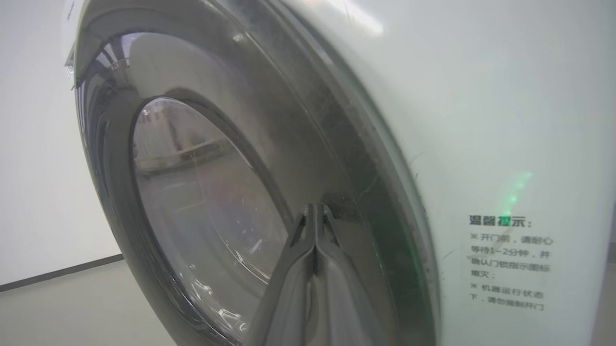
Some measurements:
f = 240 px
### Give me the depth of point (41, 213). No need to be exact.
1.05 meters

